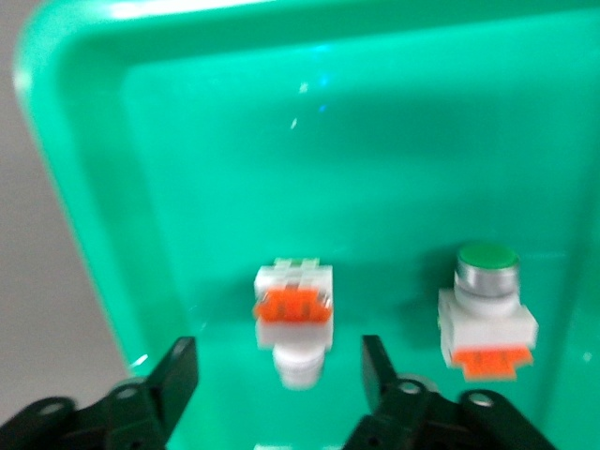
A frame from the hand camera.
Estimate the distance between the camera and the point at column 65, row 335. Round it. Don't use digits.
twenty-three centimetres
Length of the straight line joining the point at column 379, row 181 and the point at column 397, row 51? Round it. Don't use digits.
six centimetres
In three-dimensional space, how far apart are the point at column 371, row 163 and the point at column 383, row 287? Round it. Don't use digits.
seven centimetres
